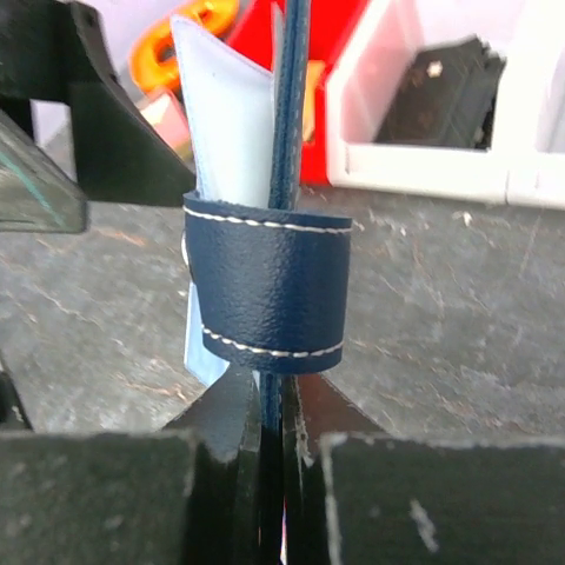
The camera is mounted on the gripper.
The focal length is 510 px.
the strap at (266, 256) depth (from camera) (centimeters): 8
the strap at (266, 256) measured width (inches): 1
